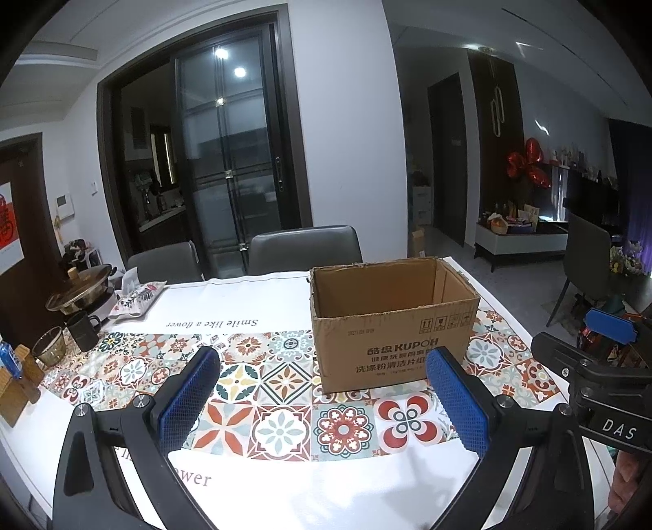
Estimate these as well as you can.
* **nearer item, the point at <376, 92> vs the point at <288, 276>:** The point at <288, 276>
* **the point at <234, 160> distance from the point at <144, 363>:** 135.7 cm
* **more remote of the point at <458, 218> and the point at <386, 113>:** The point at <458, 218>
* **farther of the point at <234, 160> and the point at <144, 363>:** The point at <234, 160>
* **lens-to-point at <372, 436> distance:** 29.0 cm
